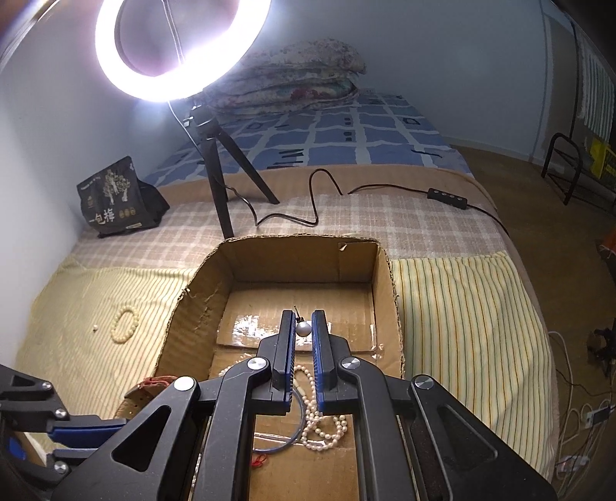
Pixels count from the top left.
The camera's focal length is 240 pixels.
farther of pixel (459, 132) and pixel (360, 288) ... Pixel (459, 132).
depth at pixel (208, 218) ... 381 mm.
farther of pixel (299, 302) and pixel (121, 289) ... Pixel (121, 289).
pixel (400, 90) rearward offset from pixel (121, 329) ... 818 mm.
